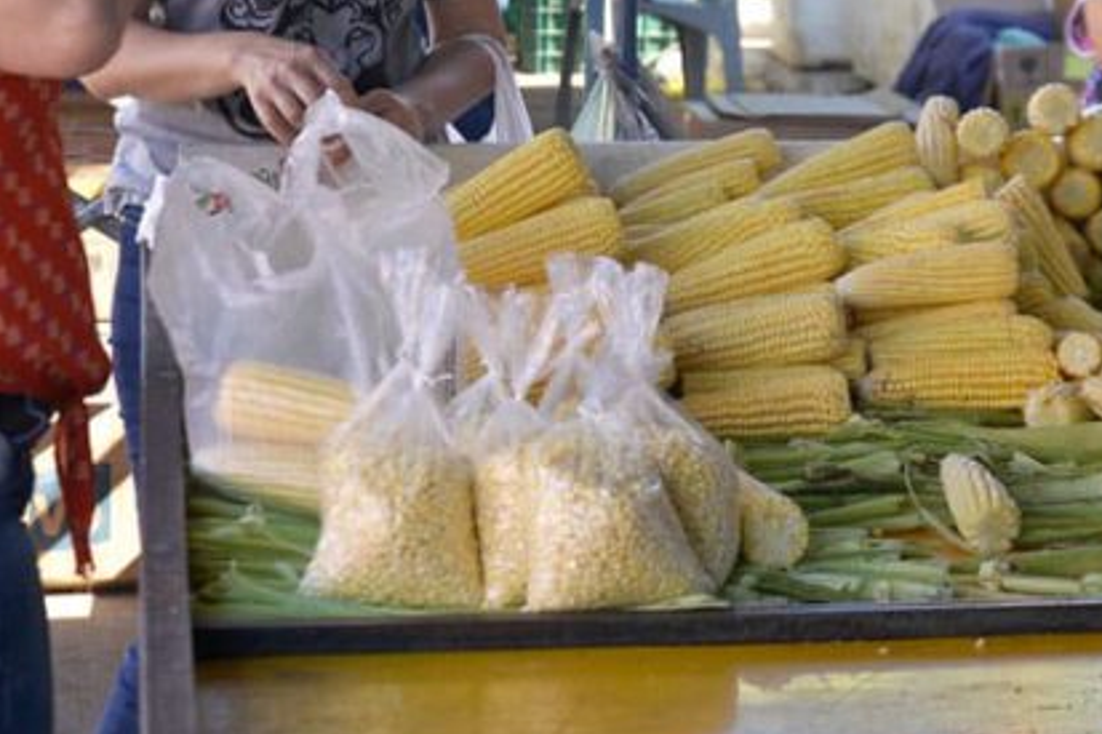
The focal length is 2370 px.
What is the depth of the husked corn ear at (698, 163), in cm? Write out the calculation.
Opposite edges: (618, 204), (781, 149)
Actual size ≈ 25.5 cm
Size in pixels = sqrt((781 - 618)^2 + (204 - 149)^2) = 172 px
Distance = focal length * actual size / size in pixels = 2370 * 25.5 / 172 = 351.4 cm
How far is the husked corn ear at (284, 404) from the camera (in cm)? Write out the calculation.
Opposite edges: (216, 391), (352, 410)
Actual size ≈ 14.0 cm
Size in pixels = sqrt((352 - 216)^2 + (410 - 391)^2) = 137 px
Distance = focal length * actual size / size in pixels = 2370 * 14.0 / 137 = 242.2 cm
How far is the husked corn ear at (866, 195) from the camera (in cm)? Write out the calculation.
Opposite edges: (802, 215), (932, 185)
Actual size ≈ 19.1 cm
Size in pixels = sqrt((932 - 802)^2 + (215 - 185)^2) = 133 px
Distance = focal length * actual size / size in pixels = 2370 * 19.1 / 133 = 340.4 cm
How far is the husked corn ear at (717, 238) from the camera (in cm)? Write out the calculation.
Opposite edges: (641, 260), (787, 198)
Actual size ≈ 20.8 cm
Size in pixels = sqrt((787 - 641)^2 + (260 - 198)^2) = 159 px
Distance = focal length * actual size / size in pixels = 2370 * 20.8 / 159 = 310.0 cm
